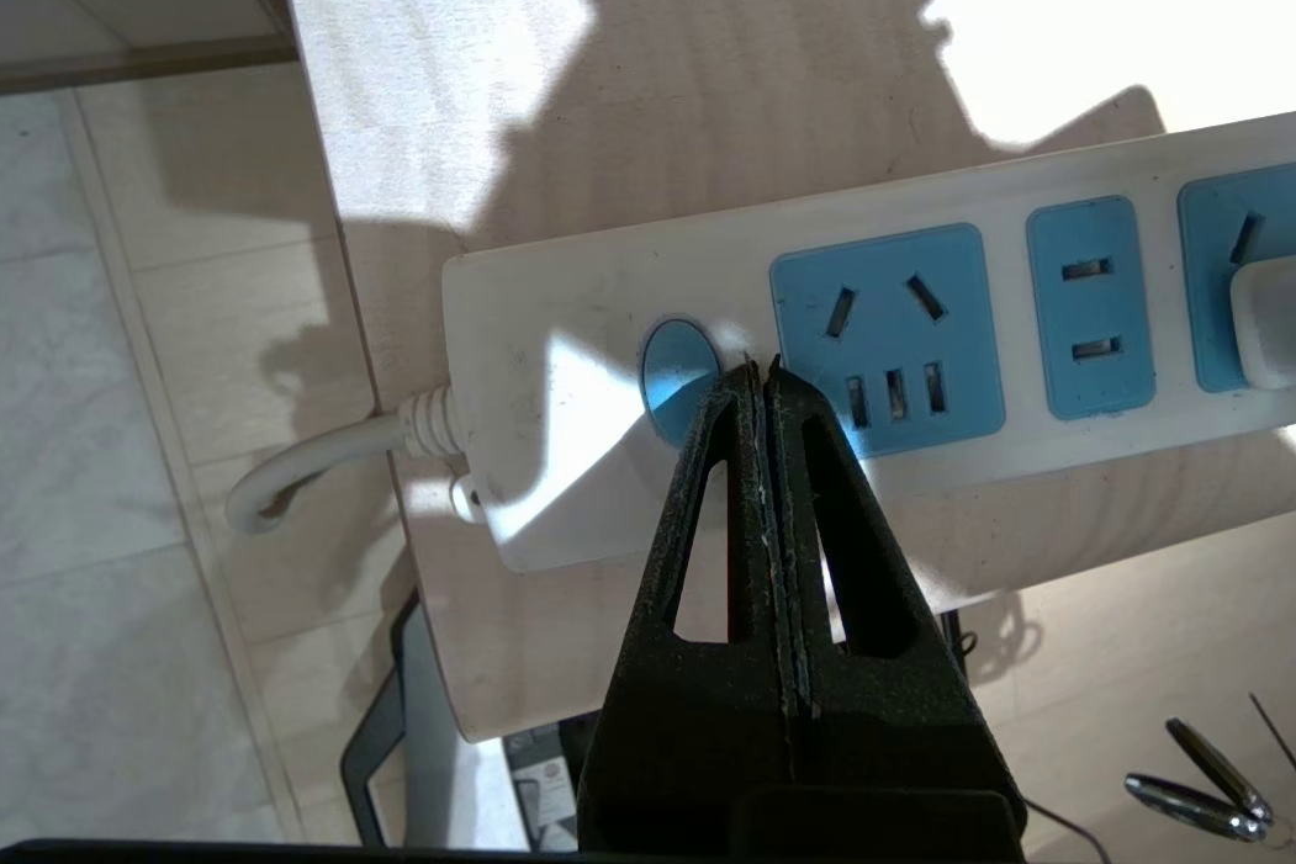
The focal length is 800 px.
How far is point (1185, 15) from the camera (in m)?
0.159
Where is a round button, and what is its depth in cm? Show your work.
Location: (673, 360)
Edges: (650, 418), (699, 326)
Apparent size = sqrt((699 - 650)^2 + (418 - 326)^2) = 104 px
Physical size: about 1.6 cm
Depth = focal length * physical size / apparent size = 800 * 1.6 / 104 = 12.3 cm
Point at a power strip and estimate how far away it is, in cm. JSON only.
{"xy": [588, 309], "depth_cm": 12.1}
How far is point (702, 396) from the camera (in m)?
0.122
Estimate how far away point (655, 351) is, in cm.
12.2
